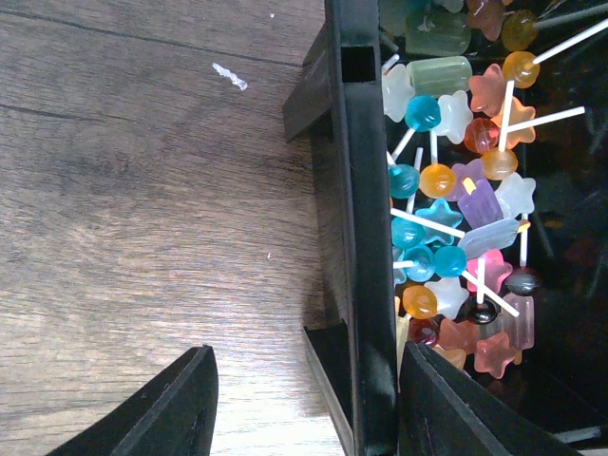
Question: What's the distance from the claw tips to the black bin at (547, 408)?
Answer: 4.4 inches

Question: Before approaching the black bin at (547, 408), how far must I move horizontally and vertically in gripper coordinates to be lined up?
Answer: right by 3.7 inches, down by 2.1 inches

